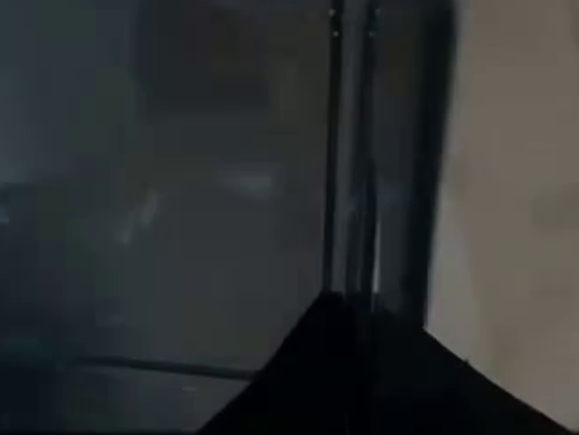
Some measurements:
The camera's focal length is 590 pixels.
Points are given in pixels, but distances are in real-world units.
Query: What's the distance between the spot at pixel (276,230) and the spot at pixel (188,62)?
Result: Around 68 mm.
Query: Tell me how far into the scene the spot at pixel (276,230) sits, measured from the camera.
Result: Around 219 mm.
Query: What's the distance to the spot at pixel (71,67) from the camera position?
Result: Around 198 mm.
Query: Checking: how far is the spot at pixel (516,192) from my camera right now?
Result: Around 203 mm.
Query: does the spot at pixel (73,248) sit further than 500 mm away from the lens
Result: No.
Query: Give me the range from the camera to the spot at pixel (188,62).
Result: Around 193 mm.
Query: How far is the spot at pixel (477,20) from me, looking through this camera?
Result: Around 177 mm.
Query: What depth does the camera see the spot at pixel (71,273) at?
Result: Around 231 mm.
